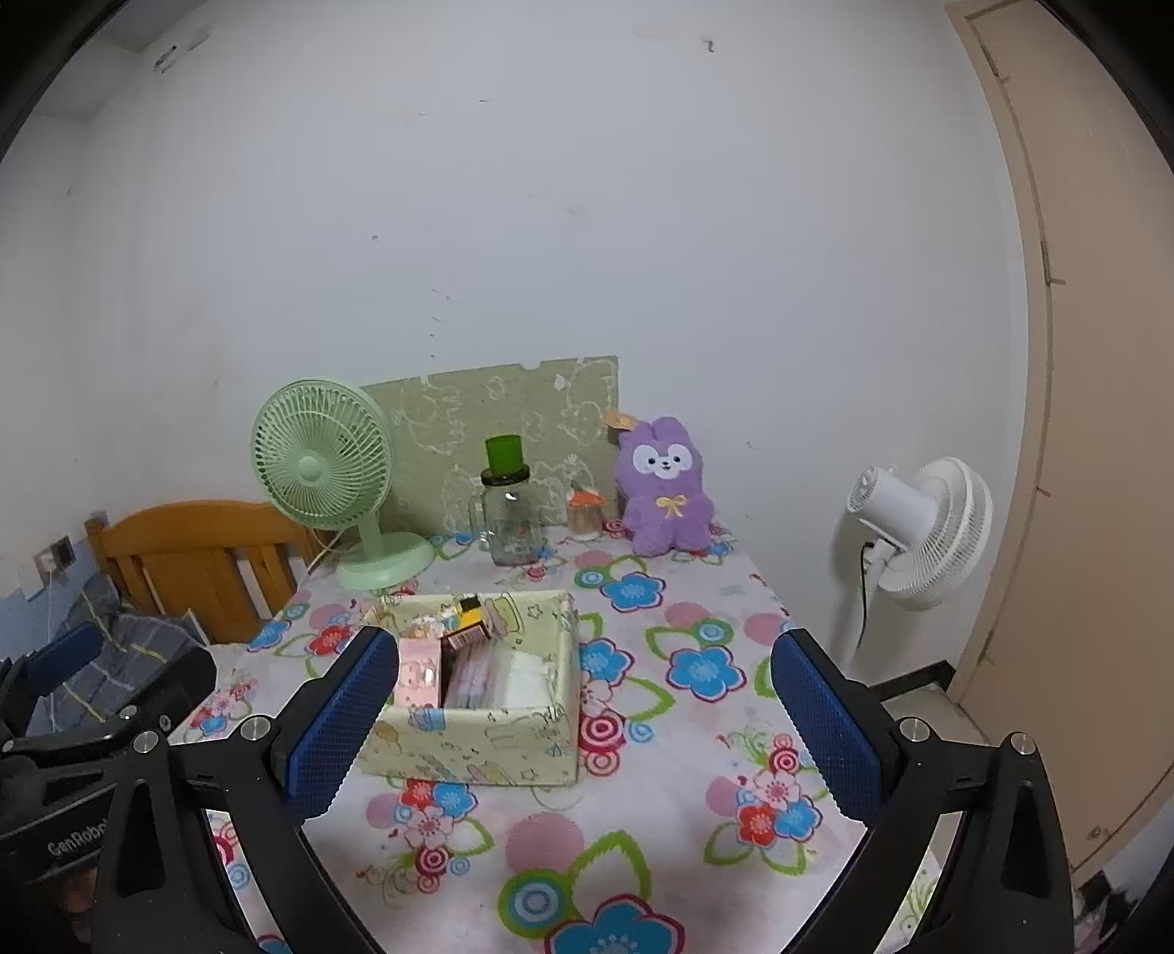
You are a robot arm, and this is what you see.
**Depth of the plush from the viewer?**
Around 0.654 meters.

**0.05 meters of clearance, enough for the plush?**
No.

**how far away is the basket from the camera in this shot**
Around 0.285 meters.

